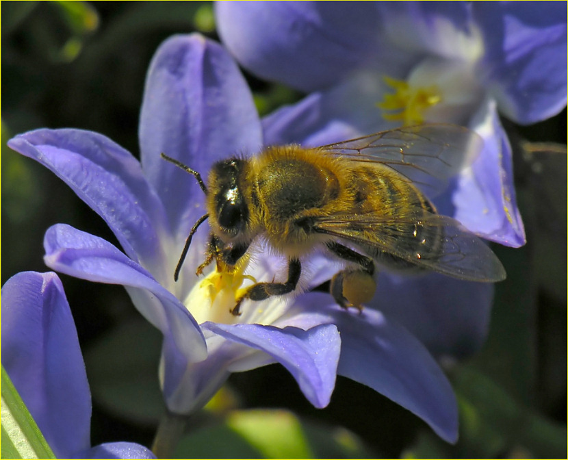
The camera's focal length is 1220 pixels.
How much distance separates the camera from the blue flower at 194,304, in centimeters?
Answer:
6.3 cm.
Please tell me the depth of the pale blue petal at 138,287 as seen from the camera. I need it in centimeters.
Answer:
5.2 cm.
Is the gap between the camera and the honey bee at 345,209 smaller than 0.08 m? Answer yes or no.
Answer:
Yes.
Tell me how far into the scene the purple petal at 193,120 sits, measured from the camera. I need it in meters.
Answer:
0.065 m.
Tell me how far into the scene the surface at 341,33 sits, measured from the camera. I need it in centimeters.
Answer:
7.0 cm.
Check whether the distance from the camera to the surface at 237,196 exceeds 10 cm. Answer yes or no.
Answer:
No.
